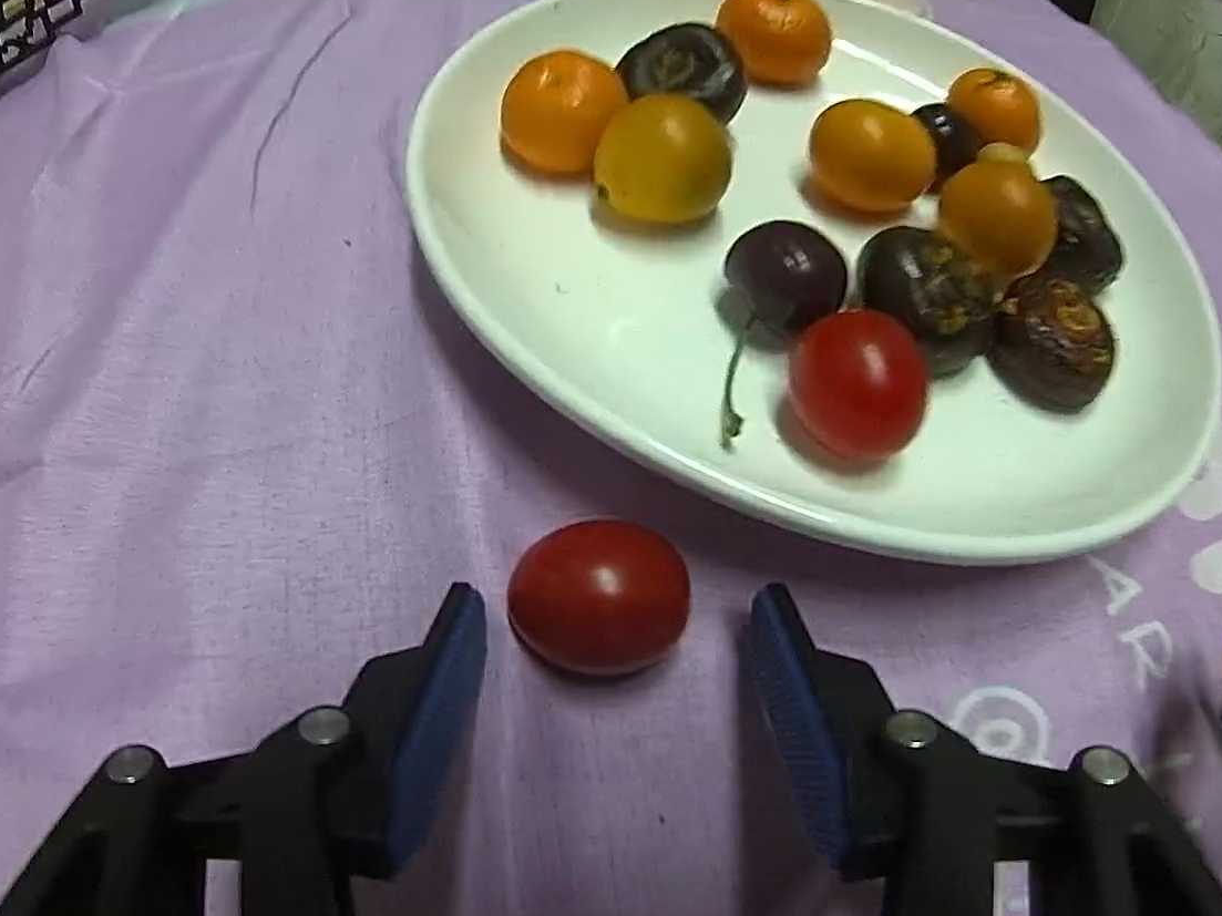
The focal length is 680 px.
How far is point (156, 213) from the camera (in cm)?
18.9
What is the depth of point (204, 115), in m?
0.228
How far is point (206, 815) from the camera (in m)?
0.063
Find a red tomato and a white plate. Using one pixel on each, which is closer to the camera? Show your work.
Red tomato: at (599, 596), depth ≈ 11.2 cm
White plate: at (594, 320), depth ≈ 16.5 cm
Comparison: 11.2 < 16.5
Closer to the camera: red tomato
